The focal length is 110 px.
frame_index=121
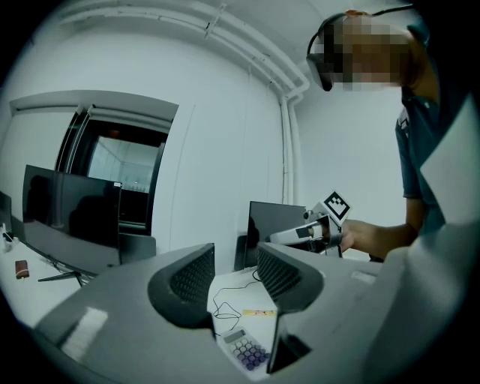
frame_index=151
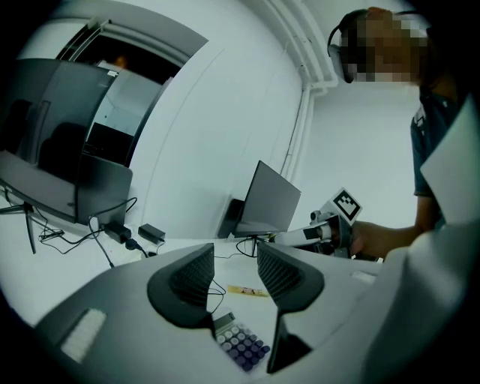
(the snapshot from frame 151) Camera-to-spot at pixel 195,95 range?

Around 41.8 centimeters

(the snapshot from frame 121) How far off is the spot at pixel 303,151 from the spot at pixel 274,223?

Around 107.2 centimeters

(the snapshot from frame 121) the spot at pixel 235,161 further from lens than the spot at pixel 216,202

Yes

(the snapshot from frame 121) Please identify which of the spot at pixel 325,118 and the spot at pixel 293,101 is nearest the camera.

The spot at pixel 325,118

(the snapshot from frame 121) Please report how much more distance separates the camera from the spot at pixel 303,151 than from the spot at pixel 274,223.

Around 58.3 centimeters

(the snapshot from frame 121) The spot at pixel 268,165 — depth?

Around 102.4 centimeters

